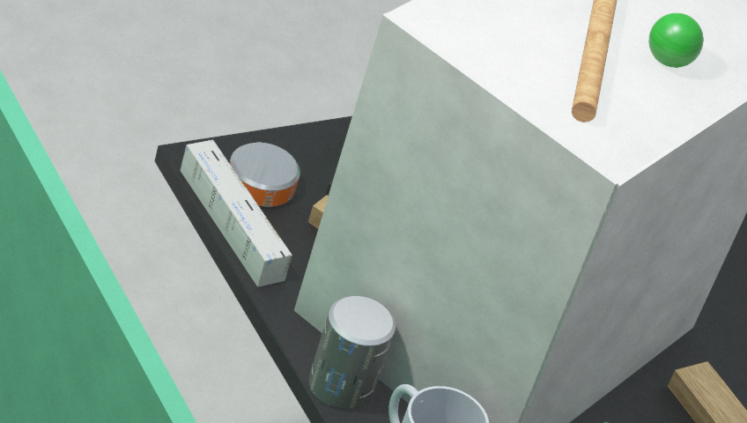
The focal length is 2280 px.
Query: Judge whether the spot at column 55, row 108 lies more than 5 meters away from the camera.
a: No b: Yes
Result: a
Query: Judge whether the spot at column 238, row 186 lies more than 4 meters away from the camera.
a: Yes b: No
Result: b
Query: Judge whether the box near column 235, row 213 lies more than 4 meters away from the camera.
a: Yes b: No
Result: b
Query: Judge whether the ball near column 676, row 40 lies more than 0.98 meters away from the camera.
a: Yes b: No
Result: a
Query: Judge whether the can near column 266, row 173 lies more than 1 meter away from the camera.
a: Yes b: No
Result: a
Query: Judge whether the spot at column 16, row 230 lies more than 1 meter away from the camera.
a: No b: Yes
Result: b
Query: What distance is there between the box near column 235, row 213 and the can near column 266, row 173?
a: 0.30 meters b: 0.10 meters c: 0.17 meters d: 0.54 meters
Result: b
Query: At what distance from the camera does the spot at column 208, row 168 appear?
a: 4.06 meters b: 1.76 meters c: 2.68 meters d: 1.16 meters
Result: c
